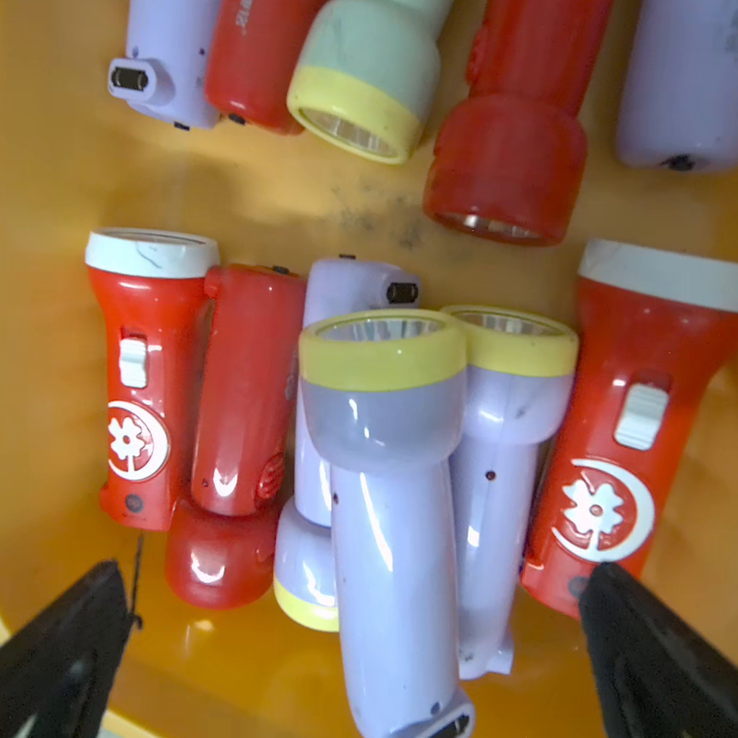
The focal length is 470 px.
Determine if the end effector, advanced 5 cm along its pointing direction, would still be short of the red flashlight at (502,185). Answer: Yep.
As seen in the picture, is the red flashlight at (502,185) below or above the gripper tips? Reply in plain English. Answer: In the picture, the red flashlight at (502,185) is above the gripper tips.
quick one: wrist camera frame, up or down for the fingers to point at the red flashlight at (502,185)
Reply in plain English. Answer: Up, in the image.
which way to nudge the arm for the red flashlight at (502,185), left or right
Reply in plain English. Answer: Right, as far as I can tell.
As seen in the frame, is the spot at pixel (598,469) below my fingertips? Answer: Nope.
